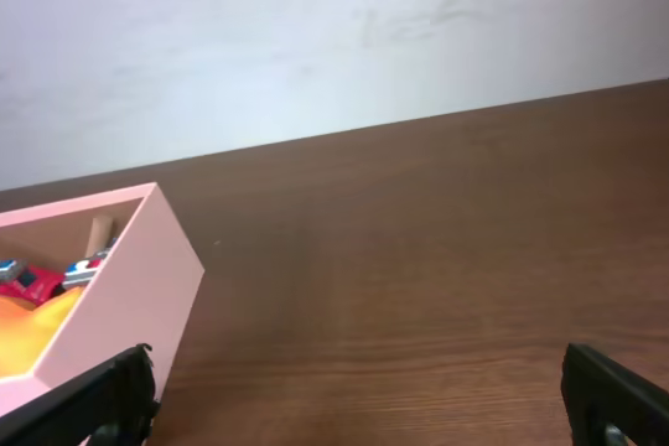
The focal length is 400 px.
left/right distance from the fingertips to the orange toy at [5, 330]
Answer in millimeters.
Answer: left: 222 mm
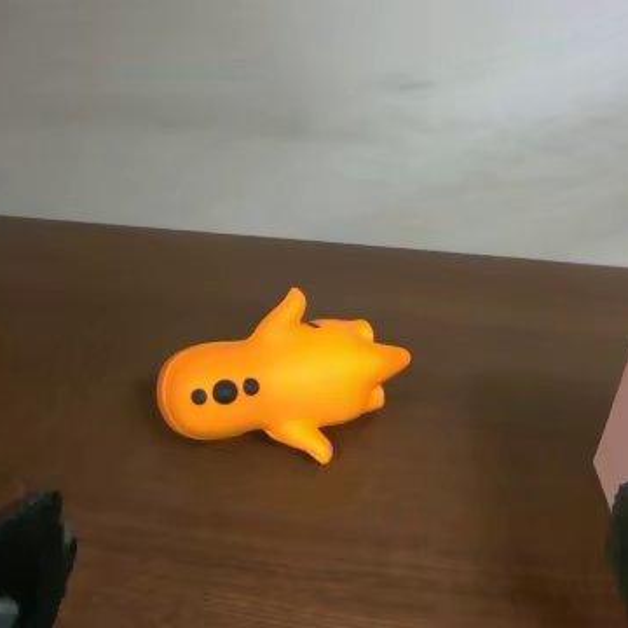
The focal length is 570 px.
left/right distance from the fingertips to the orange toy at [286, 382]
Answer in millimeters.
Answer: left: 33 mm
